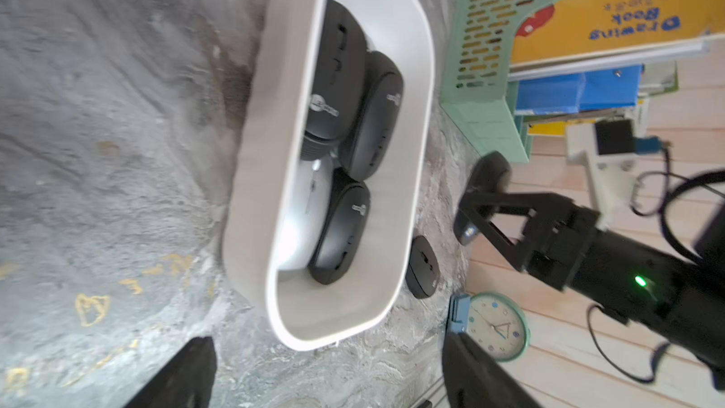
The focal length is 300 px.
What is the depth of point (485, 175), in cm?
29.1
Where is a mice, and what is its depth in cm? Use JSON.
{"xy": [364, 145], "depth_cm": 23.4}
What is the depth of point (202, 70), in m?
0.181
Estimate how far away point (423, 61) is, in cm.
26.9
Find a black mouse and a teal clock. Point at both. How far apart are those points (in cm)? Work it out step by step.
Black mouse: at (422, 273), depth: about 40.5 cm
Teal clock: at (497, 327), depth: about 61.1 cm
Gap in the image plane: about 27.3 cm
Depth gap = 61.1 - 40.5 = 20.6 cm
Total distance = sqrt(gap in the image plane^2 + depth gap^2) = sqrt(27.3^2 + 20.6^2) = 34.2 cm
